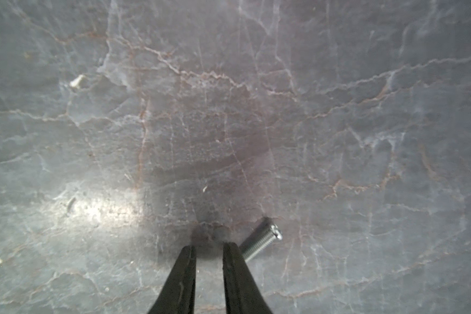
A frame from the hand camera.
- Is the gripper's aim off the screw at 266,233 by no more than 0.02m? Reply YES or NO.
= NO
